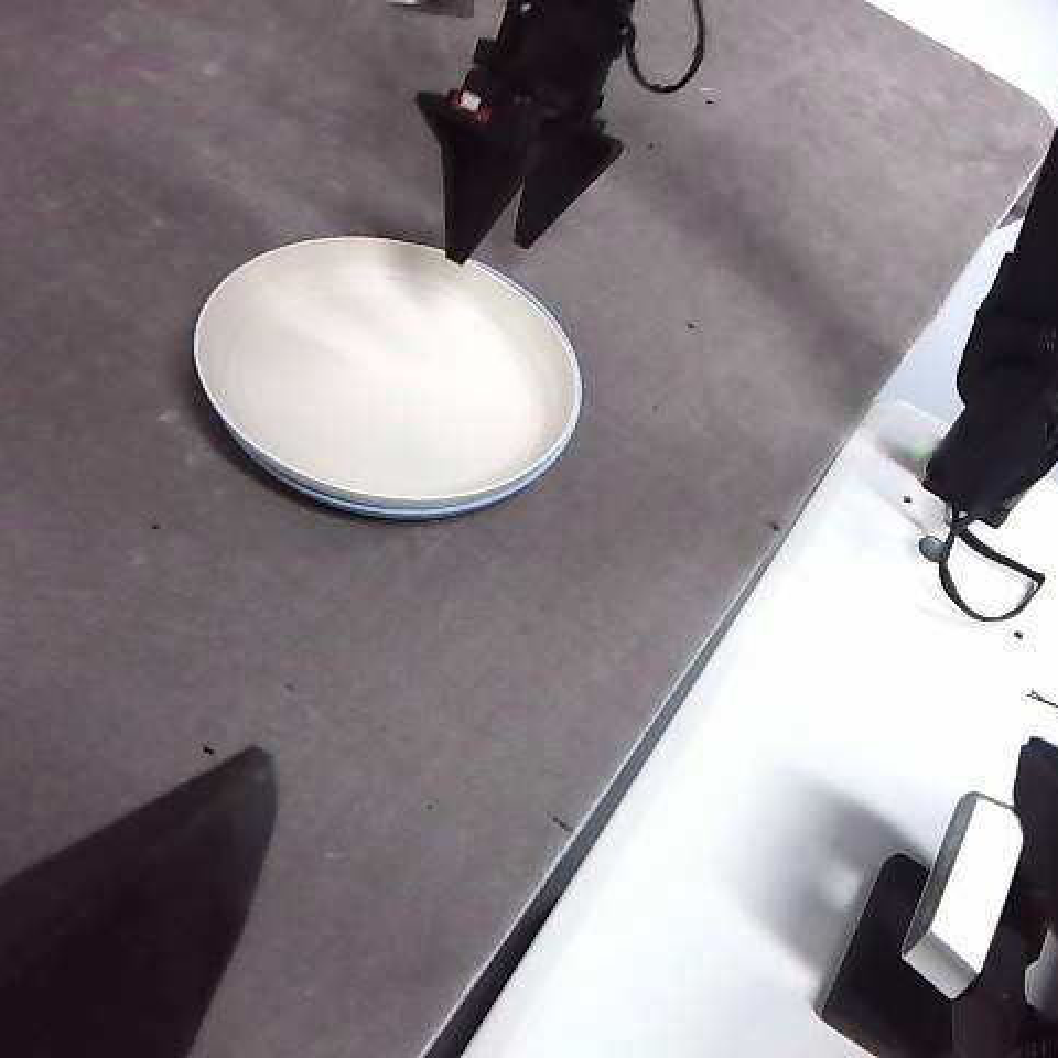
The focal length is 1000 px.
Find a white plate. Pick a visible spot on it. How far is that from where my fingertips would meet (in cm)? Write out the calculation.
Where the fingertips would meet: pixel (657, 770), depth ≈ 12.3 cm
White plate: pixel (395, 380), depth ≈ 57.4 cm
Ahead = object depth - fingertip depth = 57.4 - 12.3 = 45.1 cm
Right of the fingertips ≈ -14.6 cm
Down from the fingertips ≈ -11.6 cm
Total distance = √(ahead² + right² + down²) = √(45.1² + (-14.6)² + (-11.6)²) = 48.8 cm
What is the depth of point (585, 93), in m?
0.559
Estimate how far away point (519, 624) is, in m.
0.512
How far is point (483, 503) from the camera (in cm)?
53.6
